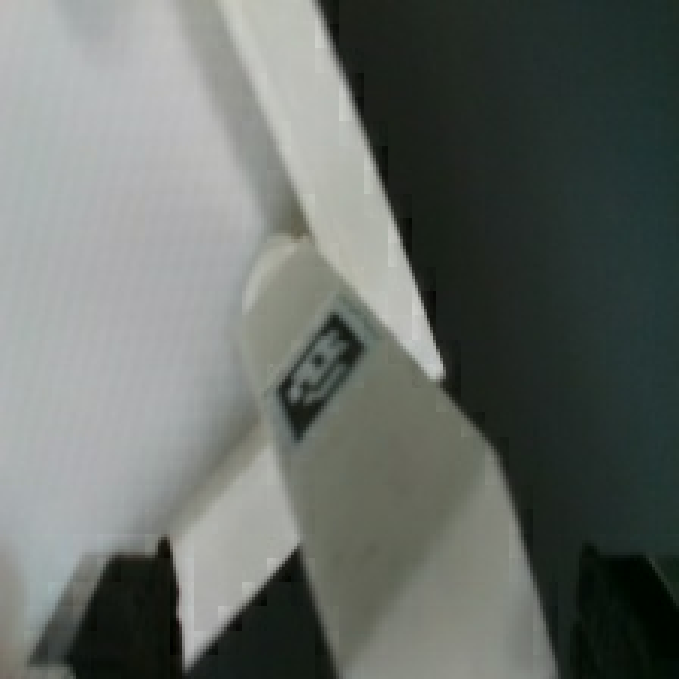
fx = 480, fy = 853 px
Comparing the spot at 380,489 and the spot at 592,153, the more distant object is the spot at 592,153.
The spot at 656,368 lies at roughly 0.239 m from the camera.
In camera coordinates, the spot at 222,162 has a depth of 0.193 m.
